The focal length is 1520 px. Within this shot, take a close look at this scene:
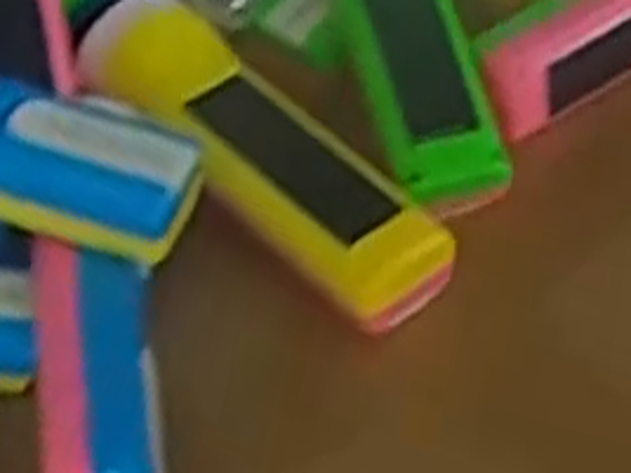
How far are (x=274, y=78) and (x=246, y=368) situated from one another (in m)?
0.110

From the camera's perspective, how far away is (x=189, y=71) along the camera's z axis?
0.567 metres

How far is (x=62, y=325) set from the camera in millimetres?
484

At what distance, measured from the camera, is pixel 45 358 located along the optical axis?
0.481m

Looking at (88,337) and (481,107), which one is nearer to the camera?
(88,337)

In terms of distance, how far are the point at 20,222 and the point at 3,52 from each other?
94 mm

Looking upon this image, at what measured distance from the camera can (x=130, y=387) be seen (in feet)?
1.551

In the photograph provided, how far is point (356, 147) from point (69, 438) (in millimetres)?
158

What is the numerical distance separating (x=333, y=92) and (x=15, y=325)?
0.468ft

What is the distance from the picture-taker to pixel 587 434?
0.505 metres

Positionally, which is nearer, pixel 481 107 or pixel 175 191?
pixel 175 191

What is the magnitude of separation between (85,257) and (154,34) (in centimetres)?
11.2

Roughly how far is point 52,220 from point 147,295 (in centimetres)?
4.1

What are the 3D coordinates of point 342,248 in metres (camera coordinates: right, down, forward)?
(0.009, 0.004, 0.511)

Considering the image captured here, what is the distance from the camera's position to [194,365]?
54.3cm

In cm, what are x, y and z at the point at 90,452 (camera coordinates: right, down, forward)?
(-6.5, 6.3, 44.9)

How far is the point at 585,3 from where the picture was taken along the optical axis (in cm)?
58.4

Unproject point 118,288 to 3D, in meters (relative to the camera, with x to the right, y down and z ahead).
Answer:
(-0.063, 0.017, 0.498)

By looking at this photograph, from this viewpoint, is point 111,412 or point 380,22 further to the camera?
point 380,22

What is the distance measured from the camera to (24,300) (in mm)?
499

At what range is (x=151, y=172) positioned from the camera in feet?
1.581
